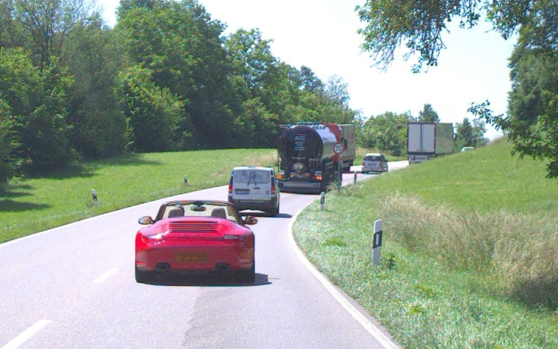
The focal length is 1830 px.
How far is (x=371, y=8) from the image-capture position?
32.6 m

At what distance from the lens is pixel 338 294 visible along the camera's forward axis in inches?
991

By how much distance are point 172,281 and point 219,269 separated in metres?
1.94

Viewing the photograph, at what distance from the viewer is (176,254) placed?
2653 cm

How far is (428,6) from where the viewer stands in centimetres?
2879

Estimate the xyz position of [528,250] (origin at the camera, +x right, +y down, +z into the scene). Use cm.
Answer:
(514, 156, 3783)

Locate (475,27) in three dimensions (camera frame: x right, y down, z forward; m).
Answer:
(3.38, -2.51, 31.65)

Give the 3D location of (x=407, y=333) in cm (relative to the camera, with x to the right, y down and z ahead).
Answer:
(129, 159, 1850)

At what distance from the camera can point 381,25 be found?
103ft

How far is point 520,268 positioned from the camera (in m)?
35.4

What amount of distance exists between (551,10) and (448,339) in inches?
467

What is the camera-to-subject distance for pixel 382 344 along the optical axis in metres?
17.4

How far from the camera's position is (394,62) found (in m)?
31.2

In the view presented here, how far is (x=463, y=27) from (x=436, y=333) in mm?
15536

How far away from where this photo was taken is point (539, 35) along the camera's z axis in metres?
26.4
